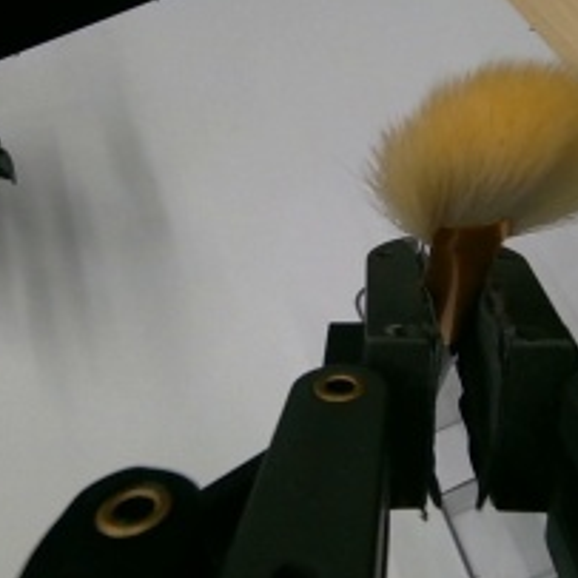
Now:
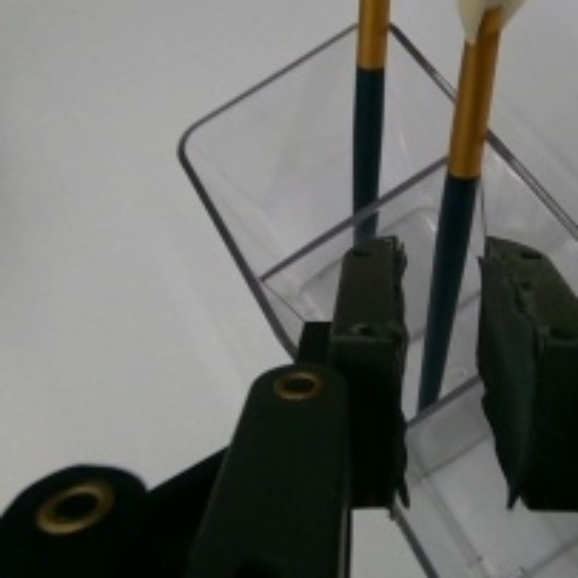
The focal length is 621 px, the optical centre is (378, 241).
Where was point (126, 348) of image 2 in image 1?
[255, 390]
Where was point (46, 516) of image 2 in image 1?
on the gripper
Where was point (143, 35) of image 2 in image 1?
[288, 156]
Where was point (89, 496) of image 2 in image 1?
on the gripper
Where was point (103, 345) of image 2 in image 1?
[239, 384]
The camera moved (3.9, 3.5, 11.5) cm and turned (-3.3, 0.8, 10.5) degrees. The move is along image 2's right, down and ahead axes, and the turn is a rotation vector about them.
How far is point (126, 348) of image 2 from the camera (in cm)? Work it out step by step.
Same point in image 1: (255, 390)
Lens distortion: small
With the camera's turn undone = (255, 390) rotated by (3.3, -0.8, -10.5) degrees = (273, 374)
Shift in x = 273 - 126 = 147 px
Pixels from centre = 273 - 378 = -105 px
Depth = (focal length * move right - pixels from centre * move ahead) / shift = (621 * 3.9 - (-105) * 11.5) / 147 = (2421.9 - (-1207.5)) / 147 = 3629.4 / 147 = 24.7 cm
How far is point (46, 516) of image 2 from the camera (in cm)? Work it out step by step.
Same point in image 1: it moves with the camera, so can't triangulate
Depth ≈ 5.7 cm
